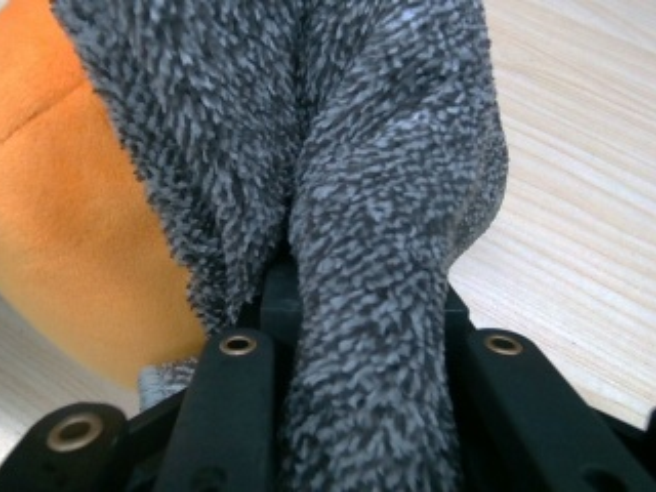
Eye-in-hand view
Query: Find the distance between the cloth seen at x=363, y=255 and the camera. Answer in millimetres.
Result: 73
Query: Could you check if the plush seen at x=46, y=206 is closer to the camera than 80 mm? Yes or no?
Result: no
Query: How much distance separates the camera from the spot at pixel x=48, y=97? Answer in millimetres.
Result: 95
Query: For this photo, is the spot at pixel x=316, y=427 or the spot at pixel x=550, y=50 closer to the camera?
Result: spot at pixel x=316, y=427
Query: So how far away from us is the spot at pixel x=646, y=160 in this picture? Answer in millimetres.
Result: 239
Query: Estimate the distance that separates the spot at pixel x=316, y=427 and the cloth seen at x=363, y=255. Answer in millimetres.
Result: 27
